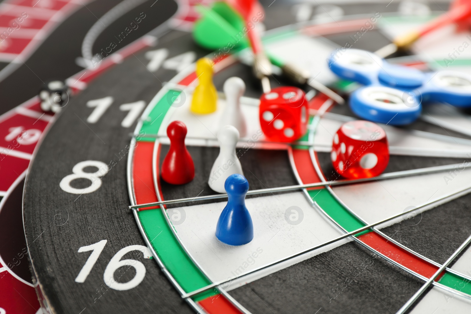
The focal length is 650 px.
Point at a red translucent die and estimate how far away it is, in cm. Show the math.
Position in the image: (360, 149)
Edges: (345, 177), (375, 123)
Size in the image = √((375 - 345)² + (177 - 123)²) = 62 px
Real size ≈ 2.4 cm
Depth = focal length × real size / size in the image = 650 × 2.4 / 62 = 25.2 cm
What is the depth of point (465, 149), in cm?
27.8
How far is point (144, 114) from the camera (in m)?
0.289
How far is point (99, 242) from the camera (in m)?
0.223
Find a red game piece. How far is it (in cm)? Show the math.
Position in the image: (177, 157)
Edges: (176, 121), (178, 183)
Size in the image = √((178 - 176)² + (183 - 121)²) = 62 px
Real size ≈ 2.3 cm
Depth = focal length × real size / size in the image = 650 × 2.3 / 62 = 24.1 cm
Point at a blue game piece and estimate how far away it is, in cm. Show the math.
Position in the image: (235, 214)
Edges: (234, 244), (236, 174)
Size in the image = √((236 - 234)² + (244 - 174)²) = 70 px
Real size ≈ 2.4 cm
Depth = focal length × real size / size in the image = 650 × 2.4 / 70 = 22.3 cm
